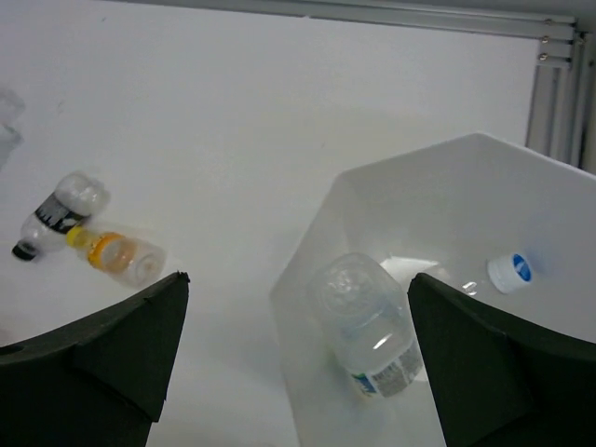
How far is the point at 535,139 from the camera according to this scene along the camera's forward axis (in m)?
0.496

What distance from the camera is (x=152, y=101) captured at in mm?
602

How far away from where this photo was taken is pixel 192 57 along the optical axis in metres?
0.610

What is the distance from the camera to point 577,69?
529 millimetres

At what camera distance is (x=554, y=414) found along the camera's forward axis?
0.064m

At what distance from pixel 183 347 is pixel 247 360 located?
0.092m

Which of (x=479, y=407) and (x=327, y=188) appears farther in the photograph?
(x=327, y=188)

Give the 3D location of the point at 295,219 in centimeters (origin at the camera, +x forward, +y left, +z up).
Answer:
(51.8, 1.3, 1.2)

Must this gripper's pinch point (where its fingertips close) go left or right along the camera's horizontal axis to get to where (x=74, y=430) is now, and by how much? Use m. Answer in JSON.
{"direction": "left", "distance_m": 0.045}

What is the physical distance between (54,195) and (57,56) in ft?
1.001

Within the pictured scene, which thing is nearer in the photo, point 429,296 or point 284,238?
point 429,296

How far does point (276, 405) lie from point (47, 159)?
541 mm

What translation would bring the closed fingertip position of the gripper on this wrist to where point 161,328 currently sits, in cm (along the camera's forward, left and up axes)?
(-2.7, 4.5, -1.2)

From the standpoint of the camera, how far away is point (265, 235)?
20.47 inches

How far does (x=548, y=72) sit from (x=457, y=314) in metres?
0.572

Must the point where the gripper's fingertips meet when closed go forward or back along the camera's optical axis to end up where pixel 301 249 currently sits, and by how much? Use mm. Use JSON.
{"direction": "forward", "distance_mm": 74}

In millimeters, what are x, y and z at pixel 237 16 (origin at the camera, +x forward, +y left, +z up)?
(616, 113, 359)

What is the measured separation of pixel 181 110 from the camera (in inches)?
23.18

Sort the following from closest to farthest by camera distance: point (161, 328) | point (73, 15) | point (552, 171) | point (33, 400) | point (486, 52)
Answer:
point (33, 400) < point (161, 328) < point (552, 171) < point (486, 52) < point (73, 15)

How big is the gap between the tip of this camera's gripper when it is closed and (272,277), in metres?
0.361

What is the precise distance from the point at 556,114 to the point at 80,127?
739mm

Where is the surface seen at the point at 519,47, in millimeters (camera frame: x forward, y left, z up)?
(525, -310, 261)

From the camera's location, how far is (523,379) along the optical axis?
0.072 meters

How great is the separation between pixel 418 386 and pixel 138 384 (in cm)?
39.8

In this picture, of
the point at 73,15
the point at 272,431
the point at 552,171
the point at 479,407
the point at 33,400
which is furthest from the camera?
the point at 73,15

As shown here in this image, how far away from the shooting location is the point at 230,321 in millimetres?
500
